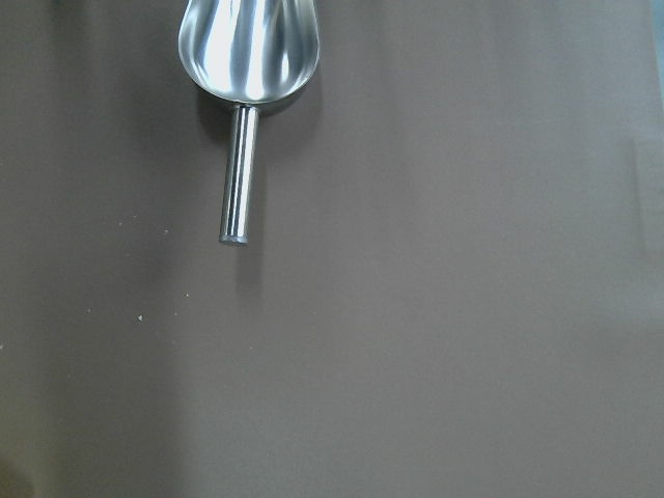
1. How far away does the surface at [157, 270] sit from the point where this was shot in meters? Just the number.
0.354
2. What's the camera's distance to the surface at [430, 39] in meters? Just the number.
0.387
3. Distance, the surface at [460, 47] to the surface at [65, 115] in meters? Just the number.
0.309
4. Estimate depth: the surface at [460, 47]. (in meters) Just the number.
0.389
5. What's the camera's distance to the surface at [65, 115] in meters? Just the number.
0.353
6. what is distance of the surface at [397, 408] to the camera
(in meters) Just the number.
0.367
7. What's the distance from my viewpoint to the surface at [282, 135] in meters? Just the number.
0.369
